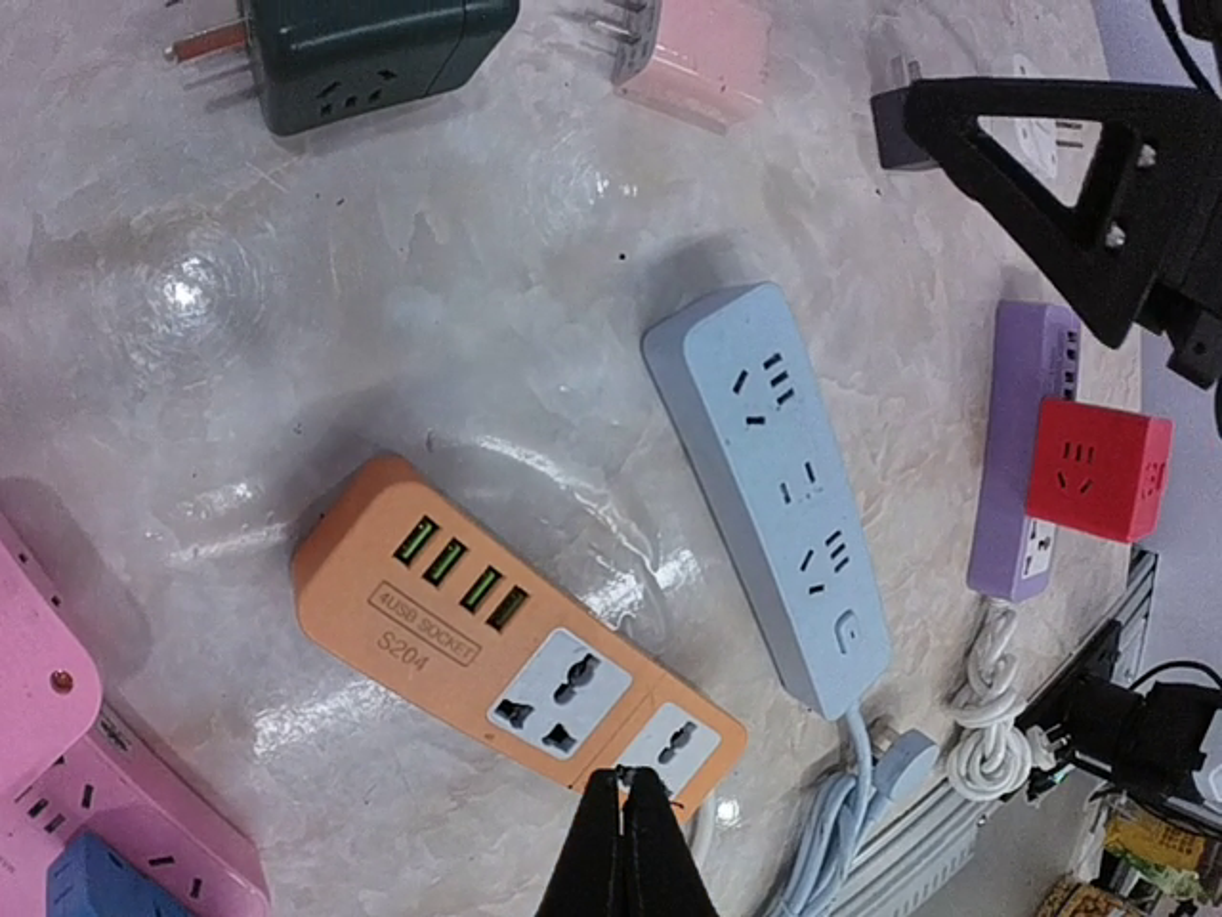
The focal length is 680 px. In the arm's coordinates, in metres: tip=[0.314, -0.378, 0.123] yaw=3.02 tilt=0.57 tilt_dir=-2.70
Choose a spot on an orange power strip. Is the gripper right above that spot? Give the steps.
Orange power strip: pixel (409, 591)
Spot straight below the gripper: (463, 615)
Error right in the image: about -0.013 m
Error up in the image: about 0.008 m
Image right, in the arm's axes = (cos(yaw), sin(yaw)) = (cos(3.02), sin(3.02)) = (-0.993, 0.121)
Image up, in the arm's axes = (-sin(yaw), cos(yaw)) = (-0.121, -0.993)
Move = error right * image right + error up * image up = -0.013 * (-0.993, 0.121) + 0.008 * (-0.121, -0.993) = (0.012, -0.010) m
Target = tip + move = (0.314, -0.378) + (0.012, -0.010) = (0.326, -0.388) m
Length of the move = sqrt(0.012^2 + (-0.010)^2) = 0.016 m
Lined up (within 0.02 m)? 0.016 < 0.02, so yes
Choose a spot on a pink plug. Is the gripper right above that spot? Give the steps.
Pink plug: pixel (694, 56)
Spot straight below the gripper: (463, 615)
Error right in the image: about 0.075 m
Error up in the image: about 0.155 m
Image right, in the arm's axes = (cos(yaw), sin(yaw)) = (cos(3.02), sin(3.02)) = (-0.993, 0.121)
Image up, in the arm's axes = (-sin(yaw), cos(yaw)) = (-0.121, -0.993)
Move = error right * image right + error up * image up = 0.075 * (-0.993, 0.121) + 0.155 * (-0.121, -0.993) = (-0.093, -0.145) m
Target = tip + move = (0.314, -0.378) + (-0.093, -0.145) = (0.221, -0.523) m
Length of the move = sqrt((-0.093)^2 + (-0.145)^2) = 0.172 m
Lined up (within 0.02 m)? 0.172 >= 0.02, so no
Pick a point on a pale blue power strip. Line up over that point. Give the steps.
Pale blue power strip: pixel (728, 362)
Spot straight below the gripper: (463, 615)
Error right in the image: about 0.085 m
Error up in the image: about 0.062 m
Image right, in the arm's axes = (cos(yaw), sin(yaw)) = (cos(3.02), sin(3.02)) = (-0.993, 0.121)
Image up, in the arm's axes = (-sin(yaw), cos(yaw)) = (-0.121, -0.993)
Move = error right * image right + error up * image up = 0.085 * (-0.993, 0.121) + 0.062 * (-0.121, -0.993) = (-0.092, -0.051) m
Target = tip + move = (0.314, -0.378) + (-0.092, -0.051) = (0.222, -0.429) m
Length of the move = sqrt((-0.092)^2 + (-0.051)^2) = 0.105 m
Already lined up (within 0.02 m)? 0.105 >= 0.02, so no
